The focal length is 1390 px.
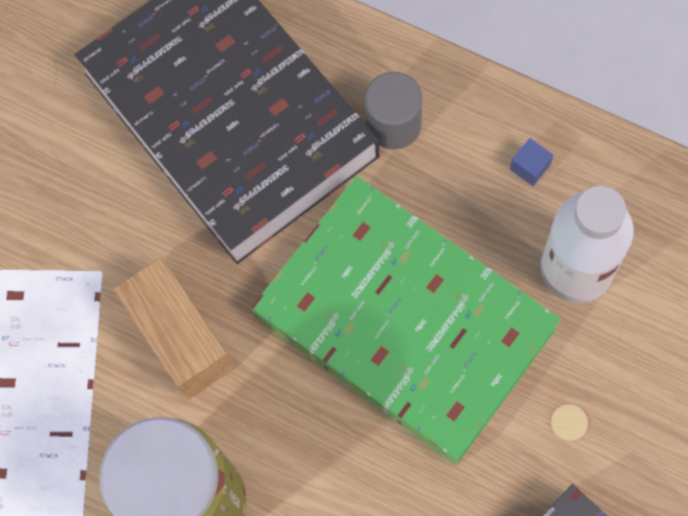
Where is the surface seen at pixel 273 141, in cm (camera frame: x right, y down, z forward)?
(-4.9, -8.1, 96.6)

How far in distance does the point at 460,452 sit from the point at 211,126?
282mm

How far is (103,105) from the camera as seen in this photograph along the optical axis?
1017mm

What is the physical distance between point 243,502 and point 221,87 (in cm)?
28.8

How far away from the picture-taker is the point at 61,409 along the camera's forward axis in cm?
95.4

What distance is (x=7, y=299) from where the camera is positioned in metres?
0.98

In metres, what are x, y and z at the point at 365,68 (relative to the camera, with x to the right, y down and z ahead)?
(0.016, -0.138, 1.017)

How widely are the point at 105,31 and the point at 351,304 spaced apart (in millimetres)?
266

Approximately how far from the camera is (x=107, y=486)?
796mm

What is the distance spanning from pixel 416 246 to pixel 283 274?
3.62 inches

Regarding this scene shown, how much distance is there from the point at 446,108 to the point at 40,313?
0.32 meters

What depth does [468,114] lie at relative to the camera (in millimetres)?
1003

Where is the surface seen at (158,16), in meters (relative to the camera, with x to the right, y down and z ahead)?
(-0.132, -0.172, 0.997)

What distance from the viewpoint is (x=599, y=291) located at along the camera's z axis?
94.2cm

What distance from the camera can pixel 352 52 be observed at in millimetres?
1021

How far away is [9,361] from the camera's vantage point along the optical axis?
965 millimetres

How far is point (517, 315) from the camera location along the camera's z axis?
36.61 inches
